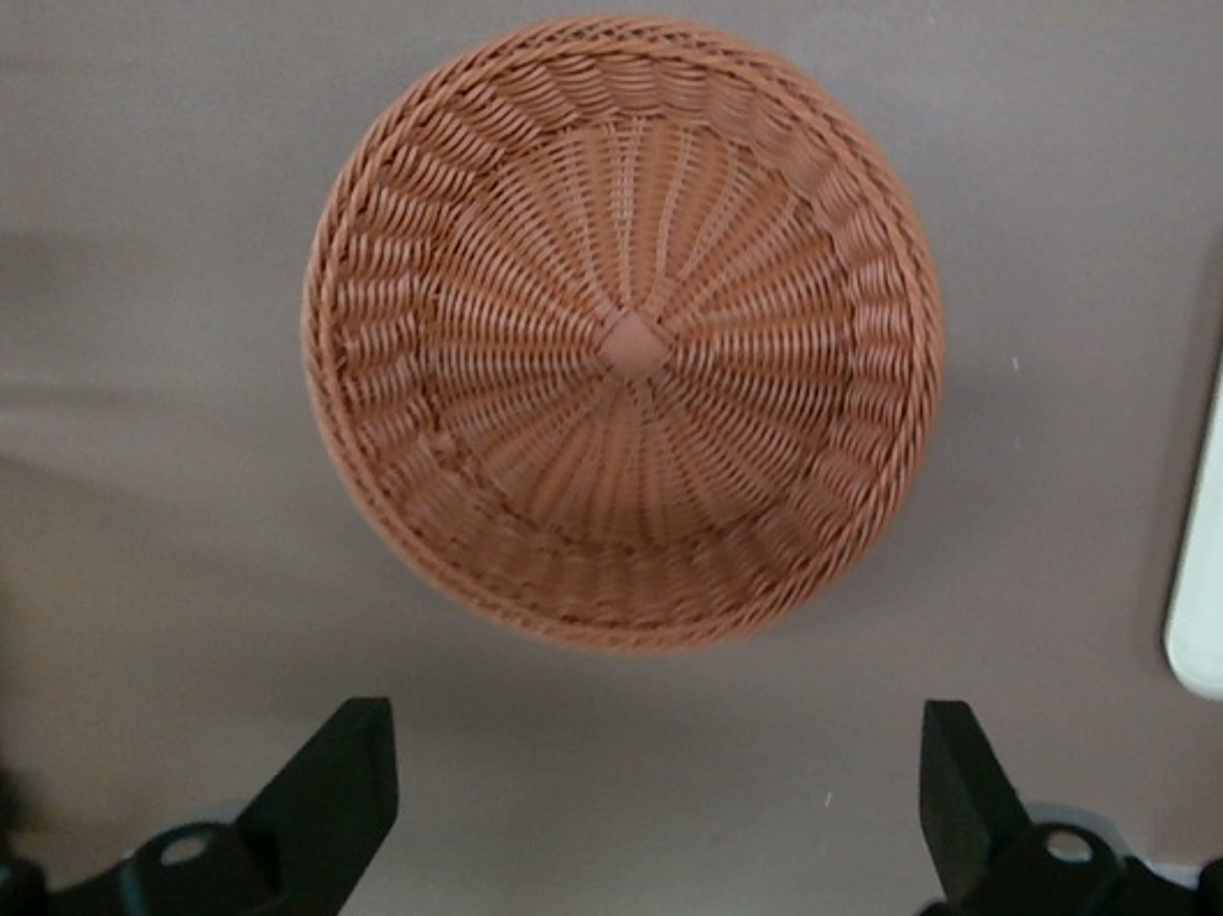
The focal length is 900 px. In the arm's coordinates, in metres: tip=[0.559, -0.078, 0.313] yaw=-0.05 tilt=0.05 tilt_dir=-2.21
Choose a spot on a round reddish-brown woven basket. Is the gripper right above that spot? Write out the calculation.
Round reddish-brown woven basket: pixel (625, 311)
Going straight down, the gripper lands at: (722, 406)
Gap right in the image ≈ -0.047 m
Gap up in the image ≈ 0.049 m
Image right, in the arm's axes = (cos(yaw), sin(yaw)) = (cos(-0.05), sin(-0.05)) = (0.999, -0.050)
Image up, in the arm's axes = (-sin(yaw), cos(yaw)) = (0.050, 0.999)
Move = gap right × image right + gap up × image up = -0.047 × (0.999, -0.050) + 0.049 × (0.050, 0.999) = (-0.045, 0.051) m
Target = tip + move = (0.559, -0.078) + (-0.045, 0.051) = (0.514, -0.027) m
Distance to move = √((-0.045)² + 0.051²) = 0.068 m
Lined up (within 0.02 m)? 0.068 ≥ 0.02, so no
